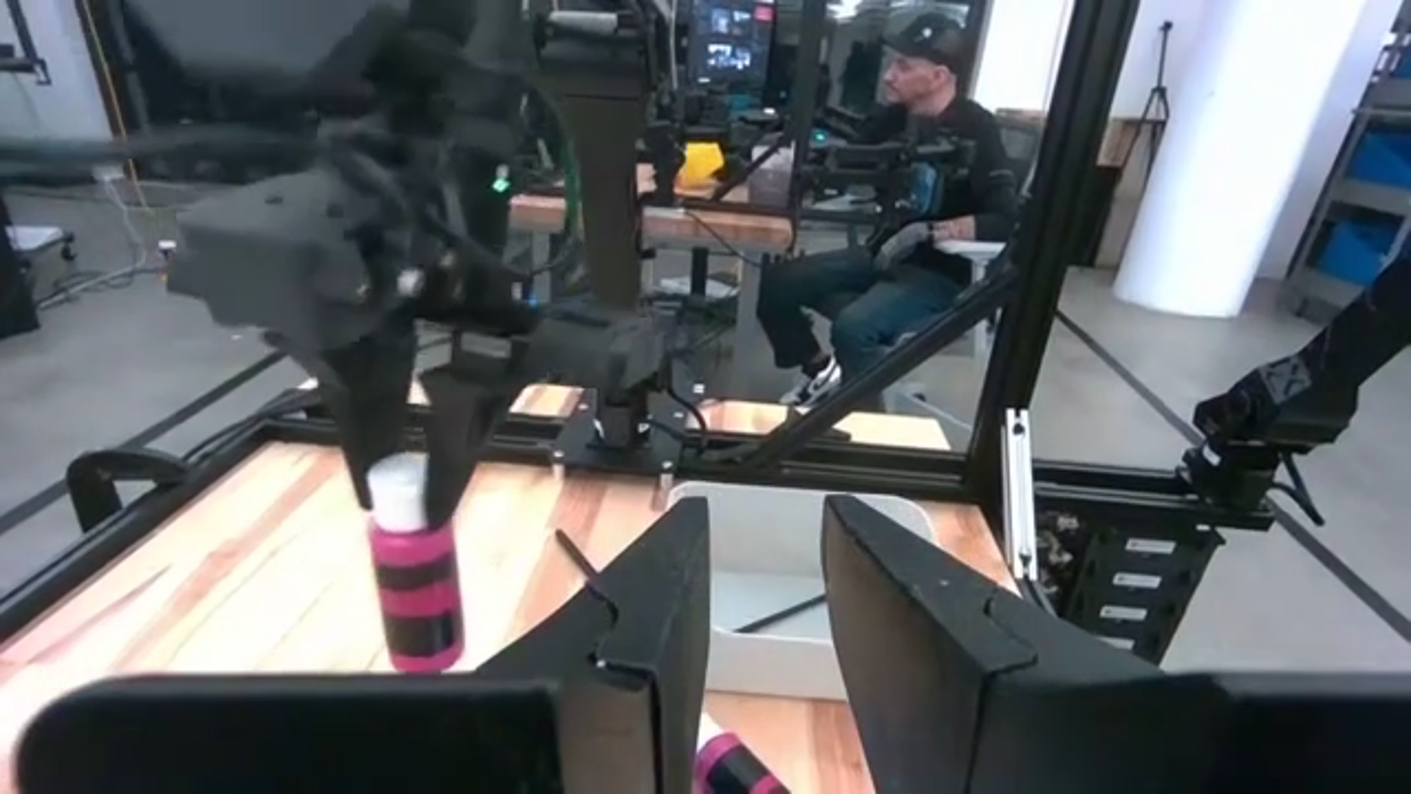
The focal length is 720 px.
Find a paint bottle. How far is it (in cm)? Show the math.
Pixel: (413, 548)
Edge pixels: (375, 567), (454, 559)
Apparent size = √((454 − 375)² + (567 − 559)²) = 79 px
Actual size ≈ 3.1 cm
Depth = focal length × actual size / apparent size = 720 × 3.1 / 79 = 28.3 cm
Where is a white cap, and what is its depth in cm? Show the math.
Pixel: (400, 473)
Edge pixels: (396, 455), (396, 530)
Apparent size = 530 − 455 = 75 px
Actual size ≈ 3.0 cm
Depth = focal length × actual size / apparent size = 720 × 3.0 / 75 = 28.8 cm
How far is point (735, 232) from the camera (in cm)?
192.4
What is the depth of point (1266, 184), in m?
3.813
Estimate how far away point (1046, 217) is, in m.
0.589
